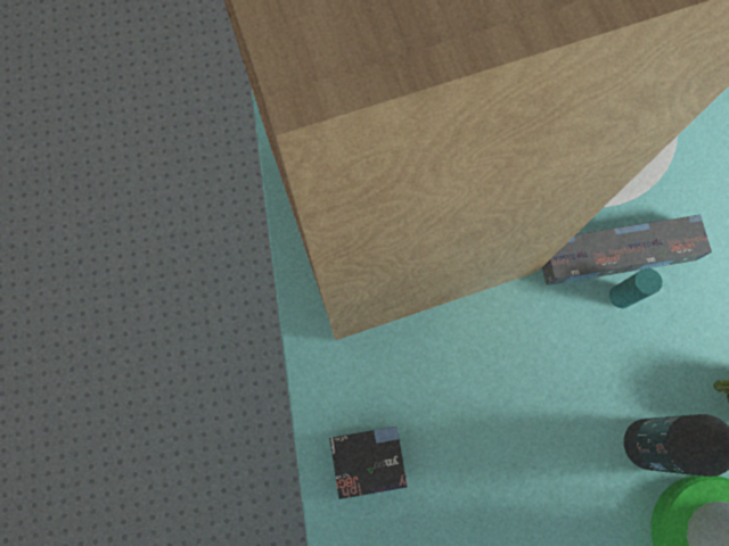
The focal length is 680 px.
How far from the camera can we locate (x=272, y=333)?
5.613ft

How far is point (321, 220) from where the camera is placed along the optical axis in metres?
0.38

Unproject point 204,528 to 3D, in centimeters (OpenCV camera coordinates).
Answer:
(-37.9, 60.5, 159.9)

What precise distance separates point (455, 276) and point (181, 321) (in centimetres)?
117.8

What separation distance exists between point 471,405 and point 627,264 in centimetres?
25.1

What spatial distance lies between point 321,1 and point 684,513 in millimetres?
702

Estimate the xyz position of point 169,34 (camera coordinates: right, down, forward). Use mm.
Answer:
(-554, -677, 1915)

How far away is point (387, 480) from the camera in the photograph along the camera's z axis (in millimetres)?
758

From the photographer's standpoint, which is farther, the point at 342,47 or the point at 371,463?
the point at 371,463

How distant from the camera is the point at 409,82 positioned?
0.896 ft

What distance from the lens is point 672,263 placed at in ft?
2.75

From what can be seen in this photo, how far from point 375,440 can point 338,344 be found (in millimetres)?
126

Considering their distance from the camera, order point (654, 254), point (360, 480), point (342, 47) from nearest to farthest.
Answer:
point (342, 47) < point (360, 480) < point (654, 254)

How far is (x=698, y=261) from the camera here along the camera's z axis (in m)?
0.85

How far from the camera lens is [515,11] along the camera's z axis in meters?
0.28

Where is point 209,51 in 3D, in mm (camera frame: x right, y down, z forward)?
(-438, -624, 1903)

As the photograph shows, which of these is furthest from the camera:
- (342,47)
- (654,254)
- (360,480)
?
(654,254)

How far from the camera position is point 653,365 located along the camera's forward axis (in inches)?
32.20

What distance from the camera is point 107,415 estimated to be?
1662 mm

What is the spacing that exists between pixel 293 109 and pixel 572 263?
1.989ft

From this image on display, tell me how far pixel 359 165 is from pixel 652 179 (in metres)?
0.65

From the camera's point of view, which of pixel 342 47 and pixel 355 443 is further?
pixel 355 443
